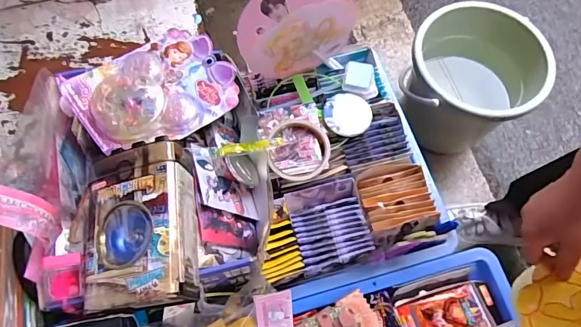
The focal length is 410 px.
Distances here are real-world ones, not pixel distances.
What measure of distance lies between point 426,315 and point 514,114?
0.374 m

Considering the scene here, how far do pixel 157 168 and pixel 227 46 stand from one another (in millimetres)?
495

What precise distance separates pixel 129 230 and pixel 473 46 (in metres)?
0.764

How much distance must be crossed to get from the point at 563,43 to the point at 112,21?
1.089m

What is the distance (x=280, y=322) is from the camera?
18.52 inches

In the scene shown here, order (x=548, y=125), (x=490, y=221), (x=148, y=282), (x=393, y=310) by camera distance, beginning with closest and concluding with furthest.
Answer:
(x=148, y=282), (x=393, y=310), (x=490, y=221), (x=548, y=125)

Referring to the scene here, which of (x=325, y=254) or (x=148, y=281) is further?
(x=325, y=254)

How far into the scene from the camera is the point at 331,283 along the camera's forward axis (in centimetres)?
57.0

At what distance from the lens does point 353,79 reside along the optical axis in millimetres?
638

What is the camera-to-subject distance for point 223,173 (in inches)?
20.46

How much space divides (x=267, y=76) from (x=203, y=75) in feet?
0.423

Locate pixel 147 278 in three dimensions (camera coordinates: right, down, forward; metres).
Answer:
(-0.133, 0.107, 0.386)

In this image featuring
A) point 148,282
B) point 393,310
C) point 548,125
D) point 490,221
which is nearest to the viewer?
point 148,282

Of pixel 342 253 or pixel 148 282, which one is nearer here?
pixel 148 282

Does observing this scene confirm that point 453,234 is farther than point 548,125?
No

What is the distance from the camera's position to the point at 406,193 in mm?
593

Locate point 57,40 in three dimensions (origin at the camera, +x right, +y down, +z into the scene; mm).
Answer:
(-470, -249, 835)

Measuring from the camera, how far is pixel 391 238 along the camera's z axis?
573 mm

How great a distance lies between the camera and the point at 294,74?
656 millimetres

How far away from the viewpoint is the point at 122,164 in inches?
17.32

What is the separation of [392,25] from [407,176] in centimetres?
60.6

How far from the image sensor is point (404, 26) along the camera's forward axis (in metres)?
1.073

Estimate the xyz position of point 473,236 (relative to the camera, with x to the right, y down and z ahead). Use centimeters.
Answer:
(34.7, 13.7, 78.1)
